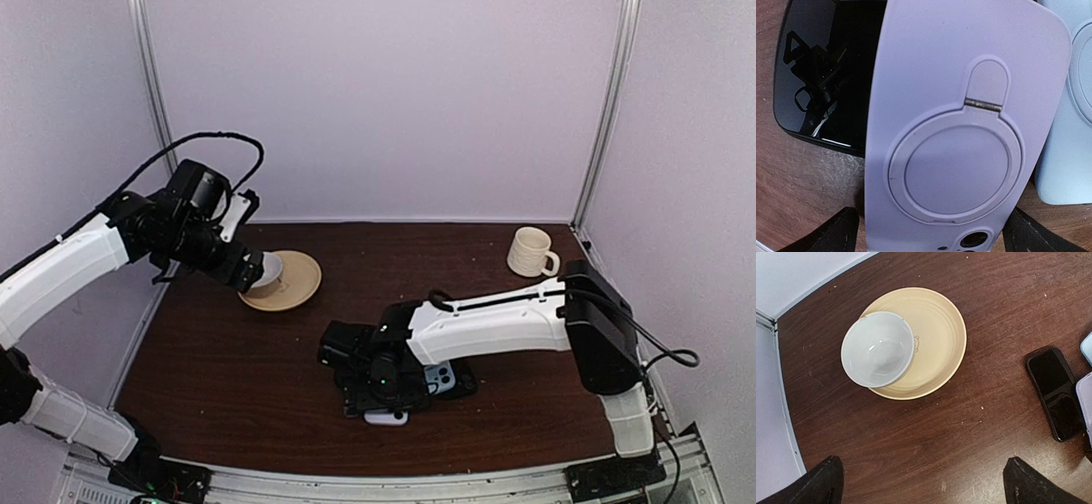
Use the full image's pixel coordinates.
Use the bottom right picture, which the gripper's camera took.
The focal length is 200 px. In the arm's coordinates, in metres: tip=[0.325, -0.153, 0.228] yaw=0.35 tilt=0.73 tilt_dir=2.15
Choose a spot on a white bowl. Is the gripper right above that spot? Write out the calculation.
White bowl: pixel (878, 349)
Going straight down, the gripper lands at: (951, 439)
Offset right in the image ≈ -0.121 m
Offset up in the image ≈ 0.147 m
Image right, in the arm's axes = (cos(yaw), sin(yaw)) = (cos(0.35), sin(0.35)) = (0.939, 0.343)
Image up, in the arm's axes = (-sin(yaw), cos(yaw)) = (-0.343, 0.939)
Move = offset right · image right + offset up · image up = -0.121 · (0.939, 0.343) + 0.147 · (-0.343, 0.939) = (-0.164, 0.097) m
Target = tip + move = (0.325, -0.153) + (-0.164, 0.097) = (0.161, -0.056) m
Distance to move = √((-0.164)² + 0.097²) = 0.191 m
Lined up (within 0.02 m)? 0.191 ≥ 0.02, so no
